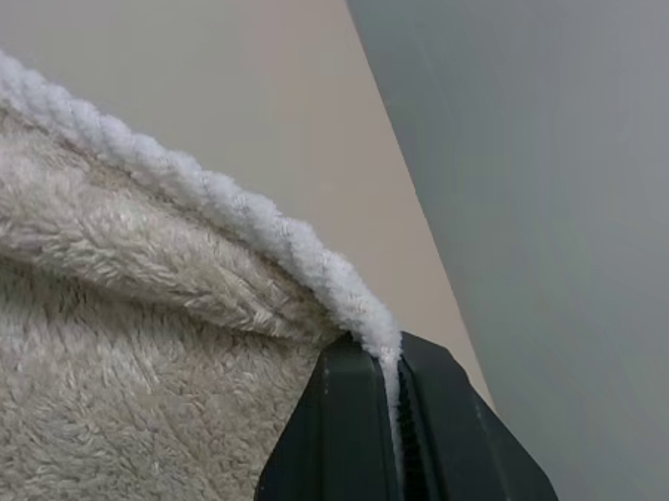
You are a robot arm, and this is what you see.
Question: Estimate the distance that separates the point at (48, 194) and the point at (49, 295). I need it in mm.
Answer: 17

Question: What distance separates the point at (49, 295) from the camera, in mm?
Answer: 90

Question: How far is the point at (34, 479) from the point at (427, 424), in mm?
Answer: 64

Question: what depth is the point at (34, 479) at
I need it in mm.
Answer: 90

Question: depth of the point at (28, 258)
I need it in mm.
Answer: 83

